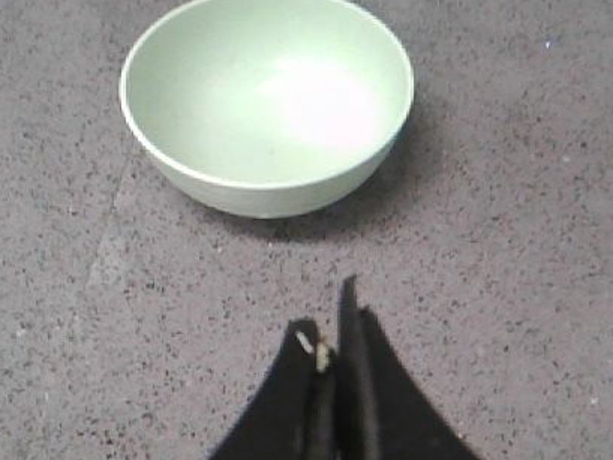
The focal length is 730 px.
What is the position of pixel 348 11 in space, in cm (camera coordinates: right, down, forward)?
(2.1, -11.1, 36.5)

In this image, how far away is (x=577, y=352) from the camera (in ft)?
1.01

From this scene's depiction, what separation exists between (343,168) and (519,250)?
0.10m

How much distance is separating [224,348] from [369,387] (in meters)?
0.23

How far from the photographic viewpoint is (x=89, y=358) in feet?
1.03

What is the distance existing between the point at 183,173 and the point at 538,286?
0.536ft

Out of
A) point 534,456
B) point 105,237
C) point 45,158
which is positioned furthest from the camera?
point 45,158

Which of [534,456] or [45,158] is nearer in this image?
[534,456]

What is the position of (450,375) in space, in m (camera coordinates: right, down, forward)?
(0.059, 0.059, 0.305)

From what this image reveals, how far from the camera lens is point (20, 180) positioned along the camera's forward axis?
0.37 m

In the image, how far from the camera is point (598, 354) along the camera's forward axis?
1.011 feet

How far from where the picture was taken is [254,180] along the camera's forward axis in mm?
364

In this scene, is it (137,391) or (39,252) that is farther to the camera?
(39,252)

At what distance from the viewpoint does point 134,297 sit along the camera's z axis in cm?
33.1

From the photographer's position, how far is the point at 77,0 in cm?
46.1

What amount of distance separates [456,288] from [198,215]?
0.13 meters

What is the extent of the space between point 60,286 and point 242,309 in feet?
0.27

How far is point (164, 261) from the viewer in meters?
0.34

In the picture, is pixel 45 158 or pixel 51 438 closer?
pixel 51 438

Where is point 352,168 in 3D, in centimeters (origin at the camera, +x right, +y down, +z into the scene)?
(1.9, -2.5, 30.0)

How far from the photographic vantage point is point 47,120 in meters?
0.40

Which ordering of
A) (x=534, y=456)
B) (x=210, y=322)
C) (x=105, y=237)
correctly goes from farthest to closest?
(x=105, y=237) → (x=210, y=322) → (x=534, y=456)
